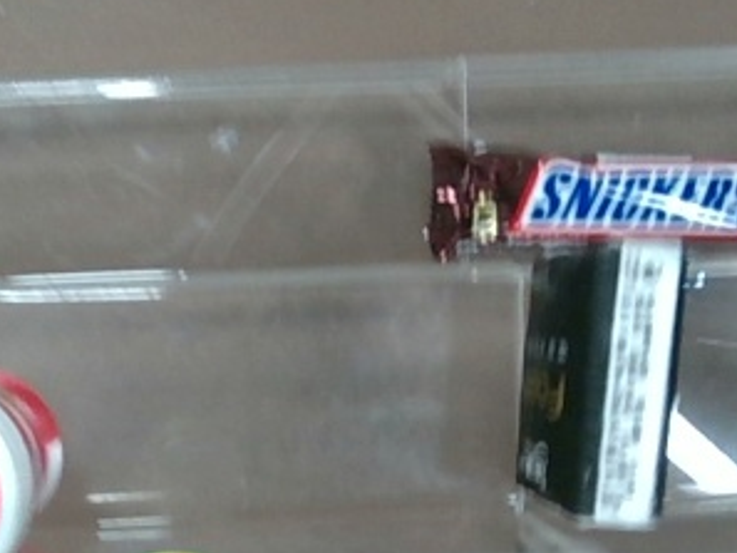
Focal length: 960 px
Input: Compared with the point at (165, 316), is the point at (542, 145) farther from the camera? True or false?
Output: true
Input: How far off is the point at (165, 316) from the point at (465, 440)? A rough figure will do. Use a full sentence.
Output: Taking depth into account, the point at (465, 440) and the point at (165, 316) are 10 centimetres apart.
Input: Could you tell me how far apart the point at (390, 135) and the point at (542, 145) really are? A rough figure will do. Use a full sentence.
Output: The estimated distance from the point at (542, 145) to the point at (390, 135) is 6 centimetres.
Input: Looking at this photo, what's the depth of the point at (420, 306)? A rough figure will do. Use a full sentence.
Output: The picture puts the point at (420, 306) at a depth of 31 centimetres.
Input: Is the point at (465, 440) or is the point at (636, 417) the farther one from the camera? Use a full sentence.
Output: Between the point at (465, 440) and the point at (636, 417), the greater distance from the camera belongs to the point at (465, 440).
